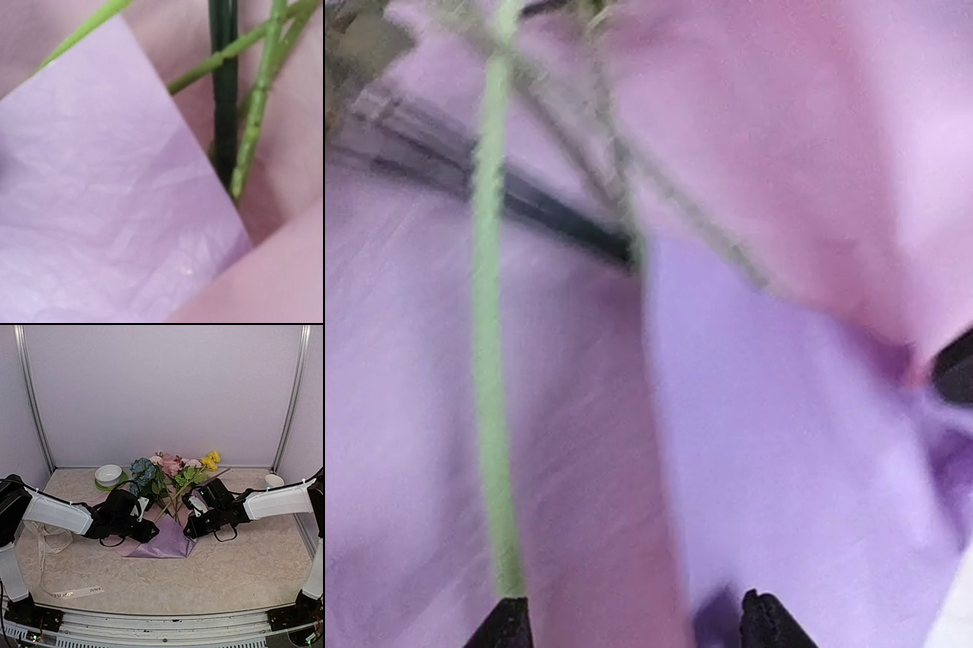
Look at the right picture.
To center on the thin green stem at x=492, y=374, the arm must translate left.
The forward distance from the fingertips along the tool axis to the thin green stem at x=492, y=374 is 2.8 inches.
